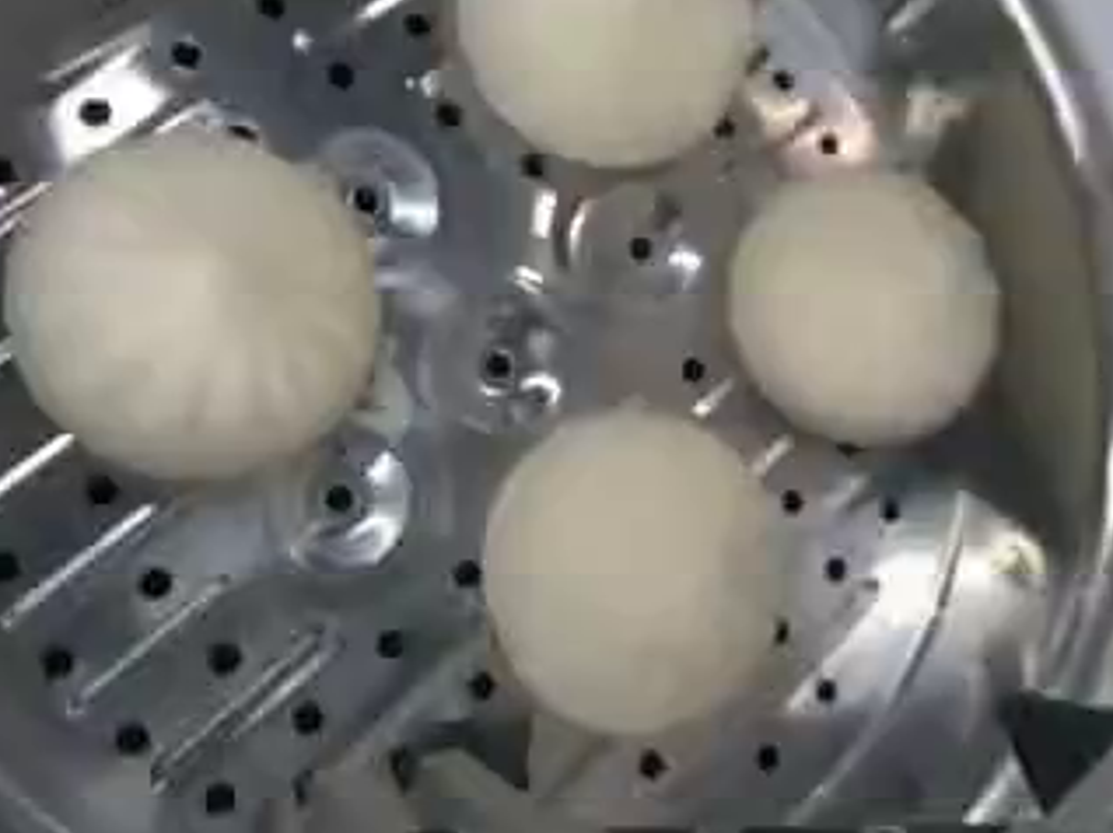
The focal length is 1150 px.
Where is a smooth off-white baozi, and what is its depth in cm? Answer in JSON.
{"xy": [194, 316], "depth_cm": 21.7}
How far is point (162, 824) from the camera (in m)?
0.245
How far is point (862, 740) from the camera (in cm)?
30.3
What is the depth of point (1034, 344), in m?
0.295
